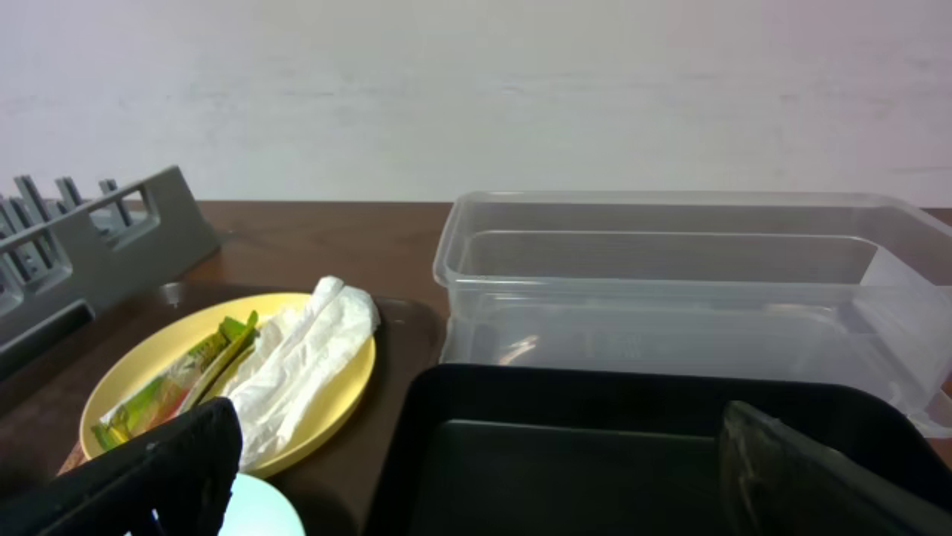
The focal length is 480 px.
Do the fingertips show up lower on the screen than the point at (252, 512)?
no
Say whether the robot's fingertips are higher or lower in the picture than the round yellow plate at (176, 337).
lower
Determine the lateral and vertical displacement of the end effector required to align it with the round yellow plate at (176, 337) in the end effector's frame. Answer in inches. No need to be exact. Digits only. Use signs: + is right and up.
(-9, -5)
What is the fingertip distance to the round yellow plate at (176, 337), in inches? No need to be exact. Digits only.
14
